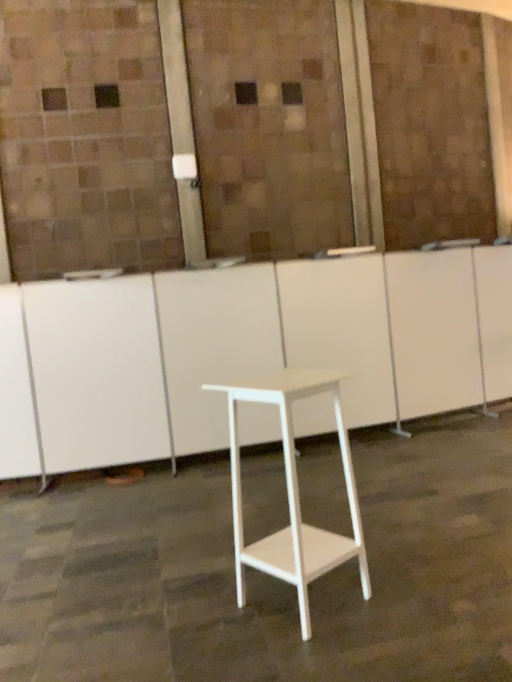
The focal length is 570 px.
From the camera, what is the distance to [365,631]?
2.68 metres

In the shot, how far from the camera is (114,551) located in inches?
152

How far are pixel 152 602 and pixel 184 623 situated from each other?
32 cm

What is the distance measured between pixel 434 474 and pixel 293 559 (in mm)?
2293

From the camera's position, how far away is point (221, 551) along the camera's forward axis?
3.71 metres

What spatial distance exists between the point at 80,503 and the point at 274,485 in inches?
66.2

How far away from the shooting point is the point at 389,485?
4586 mm

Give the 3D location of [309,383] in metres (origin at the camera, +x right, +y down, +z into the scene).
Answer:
(0.28, 0.25, 2.91)

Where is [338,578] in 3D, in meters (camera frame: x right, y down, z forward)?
(0.47, 1.36, 3.19)

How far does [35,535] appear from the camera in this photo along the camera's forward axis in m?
4.31

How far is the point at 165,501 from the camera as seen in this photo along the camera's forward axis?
4.78m

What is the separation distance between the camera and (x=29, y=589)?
3.44 m

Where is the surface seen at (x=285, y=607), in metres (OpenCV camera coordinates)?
(0.16, 1.42, 2.96)

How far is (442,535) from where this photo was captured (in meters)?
3.61

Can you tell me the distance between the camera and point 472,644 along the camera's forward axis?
2502 millimetres
